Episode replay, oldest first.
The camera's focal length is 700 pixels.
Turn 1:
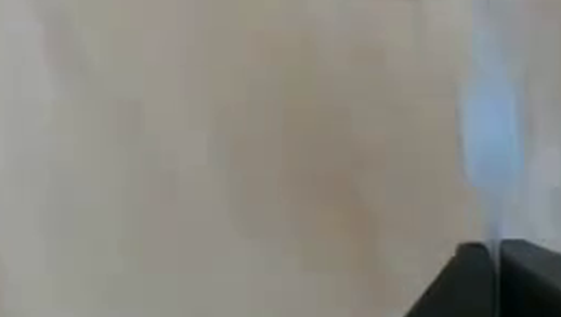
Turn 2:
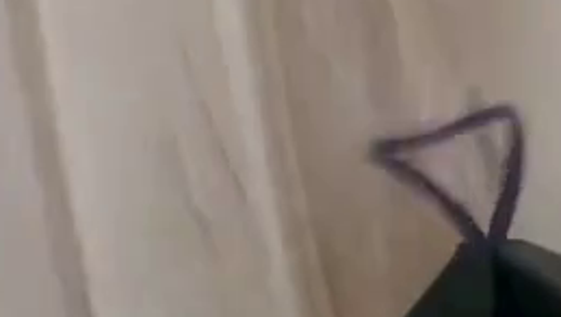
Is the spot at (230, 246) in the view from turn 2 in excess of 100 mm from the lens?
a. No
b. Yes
b
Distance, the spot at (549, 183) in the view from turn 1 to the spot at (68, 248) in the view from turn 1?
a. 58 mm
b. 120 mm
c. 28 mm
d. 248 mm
b
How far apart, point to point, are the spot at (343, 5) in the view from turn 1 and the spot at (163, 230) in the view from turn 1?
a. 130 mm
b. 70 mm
b
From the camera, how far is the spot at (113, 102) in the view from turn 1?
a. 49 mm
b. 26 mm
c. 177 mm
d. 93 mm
c
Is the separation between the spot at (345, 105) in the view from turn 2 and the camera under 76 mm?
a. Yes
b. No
b
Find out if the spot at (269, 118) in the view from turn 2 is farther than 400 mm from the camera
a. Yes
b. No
b
